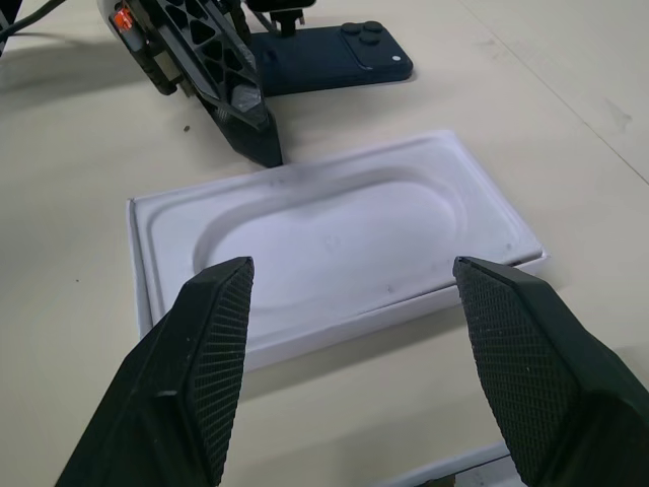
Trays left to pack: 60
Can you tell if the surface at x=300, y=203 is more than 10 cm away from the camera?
Yes.
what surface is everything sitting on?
A cream-coloured tabletop.
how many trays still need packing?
There are 60 trays left to pack.
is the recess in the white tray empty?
Yes, it's empty.
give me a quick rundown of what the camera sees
A shallow white rectangular tray with a rounded recess lies between two dark textured gripper fingers. Behind it are a dark phone-like object and part of another black mechanical gripper. The edge of another white item shows at the bottom of the frame.
